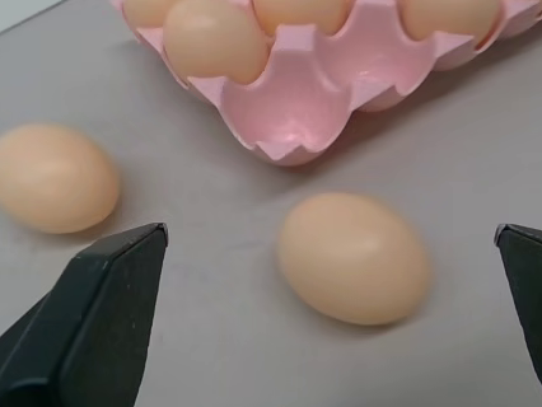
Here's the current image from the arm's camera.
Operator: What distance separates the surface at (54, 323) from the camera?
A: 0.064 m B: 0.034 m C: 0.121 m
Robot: A
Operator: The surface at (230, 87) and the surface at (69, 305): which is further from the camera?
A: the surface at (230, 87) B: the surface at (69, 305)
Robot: A
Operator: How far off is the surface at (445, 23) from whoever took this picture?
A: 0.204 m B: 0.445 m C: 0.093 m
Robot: A
